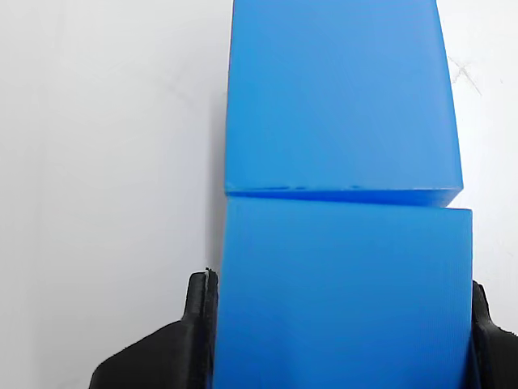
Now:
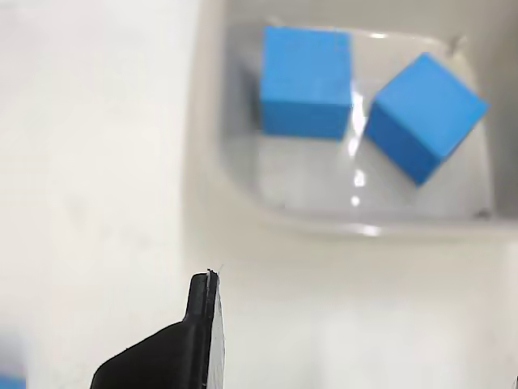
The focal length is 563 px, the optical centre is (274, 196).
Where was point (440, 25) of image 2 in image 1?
out of view
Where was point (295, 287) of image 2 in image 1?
out of view
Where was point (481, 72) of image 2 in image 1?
out of view
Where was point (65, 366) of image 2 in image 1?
out of view
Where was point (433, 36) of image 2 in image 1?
out of view
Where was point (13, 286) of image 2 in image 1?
out of view
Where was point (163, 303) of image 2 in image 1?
out of view
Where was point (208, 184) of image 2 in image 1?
out of view
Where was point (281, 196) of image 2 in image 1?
out of view
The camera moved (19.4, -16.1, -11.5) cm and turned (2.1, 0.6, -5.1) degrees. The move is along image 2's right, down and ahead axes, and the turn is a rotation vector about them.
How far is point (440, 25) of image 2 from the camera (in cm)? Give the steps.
In image 1: out of view, so can't triangulate
Depth ≈ 33.7 cm
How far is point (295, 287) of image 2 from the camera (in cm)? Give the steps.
In image 1: out of view, so can't triangulate
Depth ≈ 31.1 cm
